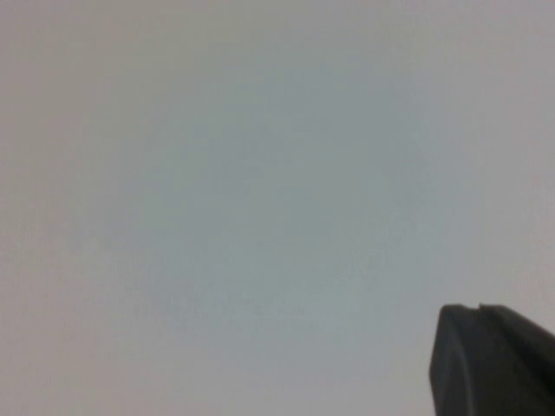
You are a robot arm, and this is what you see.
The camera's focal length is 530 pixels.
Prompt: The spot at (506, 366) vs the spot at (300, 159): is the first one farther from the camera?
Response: no

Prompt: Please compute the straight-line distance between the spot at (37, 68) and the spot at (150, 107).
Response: They're about 88 mm apart.

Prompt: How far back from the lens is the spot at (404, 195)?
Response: The depth is 400 mm.

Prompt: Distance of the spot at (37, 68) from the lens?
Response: About 394 mm from the camera.

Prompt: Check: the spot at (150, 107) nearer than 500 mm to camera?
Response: yes

